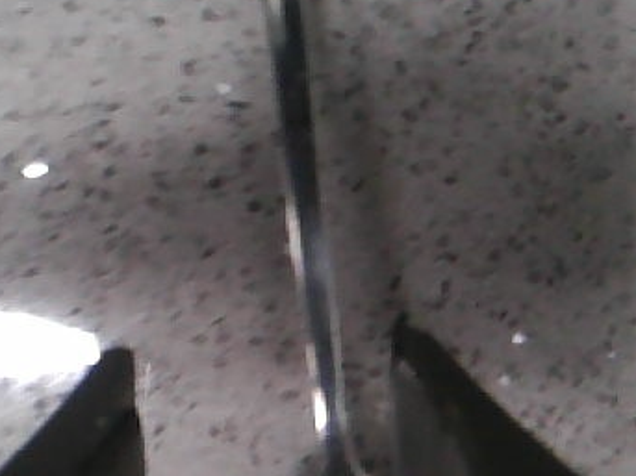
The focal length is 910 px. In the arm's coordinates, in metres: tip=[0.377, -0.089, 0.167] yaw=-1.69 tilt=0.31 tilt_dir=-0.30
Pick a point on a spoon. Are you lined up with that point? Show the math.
Spoon: pixel (293, 162)
Spot straight below the gripper: (252, 309)
Error right in the image ≈ 0.009 m
Error up in the image ≈ 0.027 m
Image right, in the arm's axes = (cos(yaw), sin(yaw)) = (cos(-1.69), sin(-1.69)) = (-0.119, -0.993)
Image up, in the arm's axes = (-sin(yaw), cos(yaw)) = (0.993, -0.119)
Move = error right × image right + error up × image up = 0.009 × (-0.119, -0.993) + 0.027 × (0.993, -0.119) = (0.026, -0.012) m
Goal = tip + move = (0.377, -0.089) + (0.026, -0.012) = (0.403, -0.101) m
Length of the move = √(0.026² + (-0.012)²) = 0.029 m
Lined up (within 0.02 m)? 0.029 ≥ 0.02, so no
